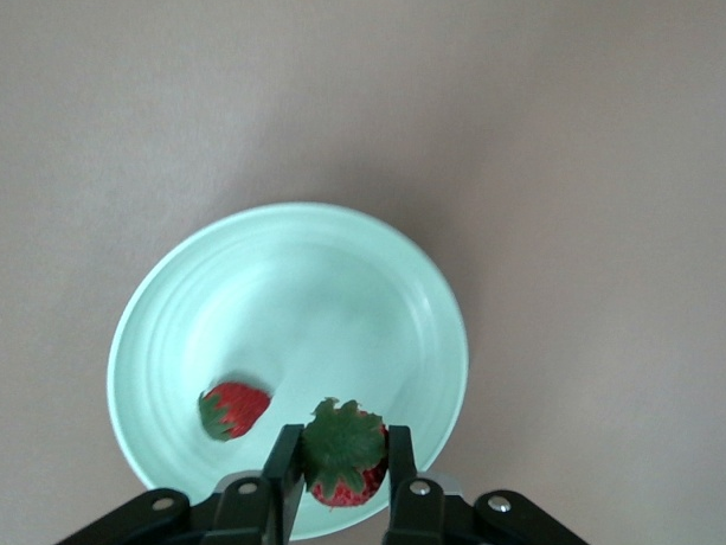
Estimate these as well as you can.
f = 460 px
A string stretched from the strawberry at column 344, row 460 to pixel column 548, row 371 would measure 0.223 m.
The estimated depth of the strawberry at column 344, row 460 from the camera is 0.142 m.
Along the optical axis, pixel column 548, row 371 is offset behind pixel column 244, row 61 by 0.069 m.
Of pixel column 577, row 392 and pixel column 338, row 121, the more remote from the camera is pixel column 577, row 392.
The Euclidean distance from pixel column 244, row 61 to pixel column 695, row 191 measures 0.317 m.
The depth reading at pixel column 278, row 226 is 0.252 m.
